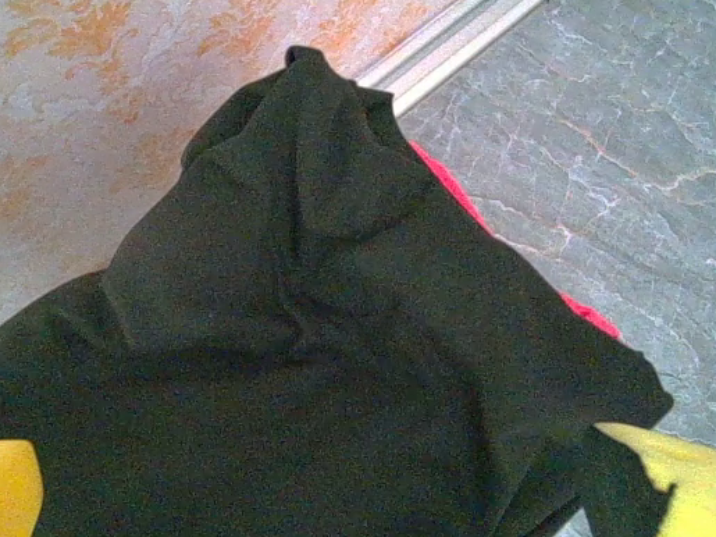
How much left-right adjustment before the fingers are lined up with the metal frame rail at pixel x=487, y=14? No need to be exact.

Right: 13 centimetres

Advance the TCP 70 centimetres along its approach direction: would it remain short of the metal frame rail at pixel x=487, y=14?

Nope

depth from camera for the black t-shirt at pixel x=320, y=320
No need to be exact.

19 centimetres

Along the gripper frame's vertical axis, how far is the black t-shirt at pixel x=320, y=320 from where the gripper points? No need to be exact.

Down: 3 centimetres

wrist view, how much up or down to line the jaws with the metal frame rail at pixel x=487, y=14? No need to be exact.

Up: 6 centimetres

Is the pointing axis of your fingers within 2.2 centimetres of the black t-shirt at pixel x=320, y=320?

Nope

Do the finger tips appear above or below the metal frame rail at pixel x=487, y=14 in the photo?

Below

